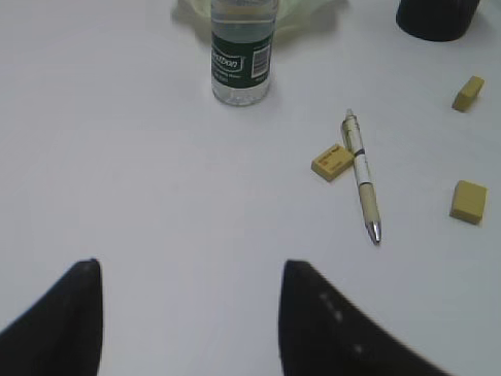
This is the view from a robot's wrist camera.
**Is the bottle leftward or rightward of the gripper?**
right

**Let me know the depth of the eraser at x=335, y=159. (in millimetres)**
443

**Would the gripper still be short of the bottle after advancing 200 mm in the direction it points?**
yes

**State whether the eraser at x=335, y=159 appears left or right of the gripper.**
right

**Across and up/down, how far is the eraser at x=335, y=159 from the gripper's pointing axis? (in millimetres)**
133 to the right / 84 down

